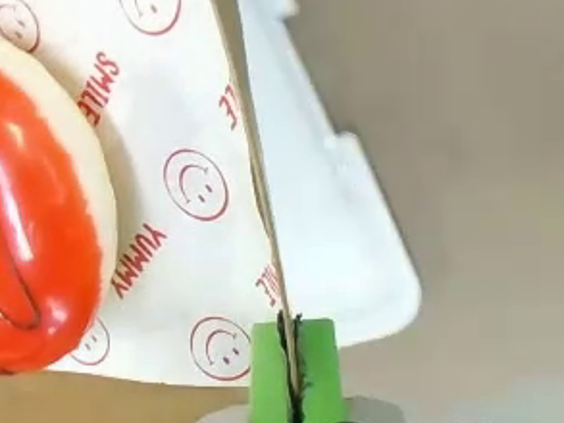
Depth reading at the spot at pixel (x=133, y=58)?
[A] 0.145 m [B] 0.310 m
[A] 0.145 m
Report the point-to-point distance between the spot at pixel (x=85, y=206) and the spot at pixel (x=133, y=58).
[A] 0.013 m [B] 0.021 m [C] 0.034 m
[C] 0.034 m
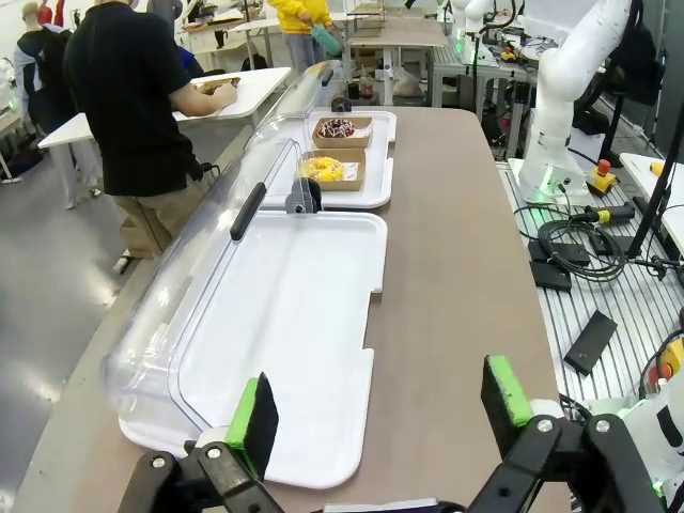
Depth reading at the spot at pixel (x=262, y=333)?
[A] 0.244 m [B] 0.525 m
[B] 0.525 m
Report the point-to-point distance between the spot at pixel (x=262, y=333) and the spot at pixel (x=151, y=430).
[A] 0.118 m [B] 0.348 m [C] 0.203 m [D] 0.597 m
[C] 0.203 m
